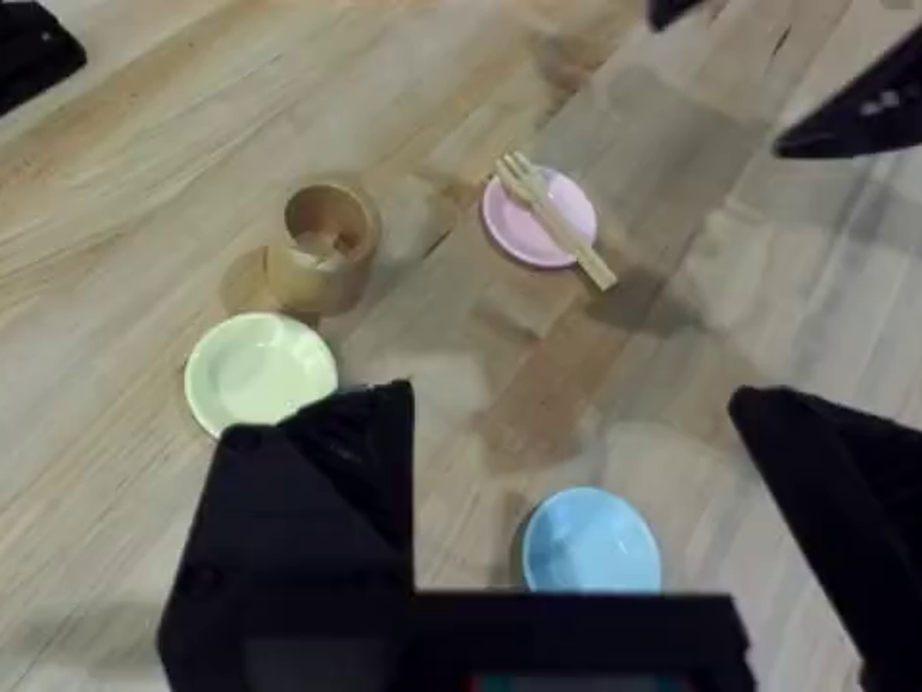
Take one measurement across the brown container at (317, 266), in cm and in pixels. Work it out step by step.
Actual span ≈ 7.5 cm
Opposite edges: (299, 310), (349, 185)
Span in the image = √((349 − 299)² + (310 − 185)²) = 135 px
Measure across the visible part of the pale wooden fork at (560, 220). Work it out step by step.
Actual span ≈ 11.1 cm
Opposite edges: (501, 157), (615, 279)
Span in the image = √((615 − 501)² + (279 − 157)²) = 167 px
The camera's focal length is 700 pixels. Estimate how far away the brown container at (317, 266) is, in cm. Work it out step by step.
Depth = focal length × actual span ÷ span in the image = 700 × 7.5 ÷ 135 = 38.9 cm
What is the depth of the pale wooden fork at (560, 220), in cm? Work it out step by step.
Depth = focal length × actual span ÷ span in the image = 700 × 11.1 ÷ 167 = 46.5 cm
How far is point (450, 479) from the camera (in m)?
0.387
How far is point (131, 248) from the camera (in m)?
0.401
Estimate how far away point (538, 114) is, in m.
0.516
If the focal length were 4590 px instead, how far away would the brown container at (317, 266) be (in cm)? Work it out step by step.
Depth = focal length × actual span ÷ span in the image = 4590 × 7.5 ÷ 135 = 255.0 cm
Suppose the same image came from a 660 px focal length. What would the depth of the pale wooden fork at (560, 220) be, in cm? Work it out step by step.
Depth = focal length × actual span ÷ span in the image = 660 × 11.1 ÷ 167 = 43.9 cm
